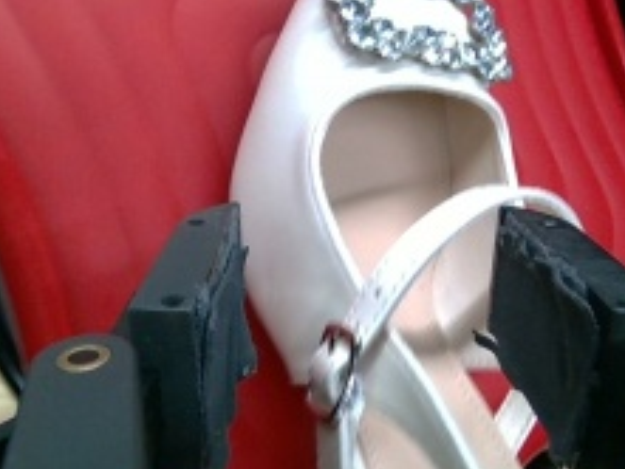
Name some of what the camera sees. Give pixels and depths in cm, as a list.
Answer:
- white slingback sandal (388,275): 11.1 cm

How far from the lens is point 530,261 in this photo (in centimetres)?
9.2

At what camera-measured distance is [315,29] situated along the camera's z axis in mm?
168

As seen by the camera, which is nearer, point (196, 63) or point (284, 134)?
point (284, 134)

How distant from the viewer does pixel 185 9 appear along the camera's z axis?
18.0cm

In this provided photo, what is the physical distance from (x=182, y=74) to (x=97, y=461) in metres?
0.140

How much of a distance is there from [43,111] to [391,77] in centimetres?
9.1

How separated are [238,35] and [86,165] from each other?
0.205 feet

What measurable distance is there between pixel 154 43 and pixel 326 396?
0.118 meters

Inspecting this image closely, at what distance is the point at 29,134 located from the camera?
0.505 ft

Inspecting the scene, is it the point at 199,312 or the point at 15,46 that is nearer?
the point at 199,312

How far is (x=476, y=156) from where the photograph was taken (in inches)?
7.28

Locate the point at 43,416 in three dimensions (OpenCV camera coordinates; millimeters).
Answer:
(-27, 19, 62)

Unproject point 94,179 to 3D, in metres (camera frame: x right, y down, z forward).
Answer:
(-0.058, -0.015, 0.163)

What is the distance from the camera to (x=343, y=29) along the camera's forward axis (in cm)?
16.5

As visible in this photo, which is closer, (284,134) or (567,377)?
(567,377)

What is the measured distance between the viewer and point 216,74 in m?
0.183

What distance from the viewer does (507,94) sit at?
0.248 m
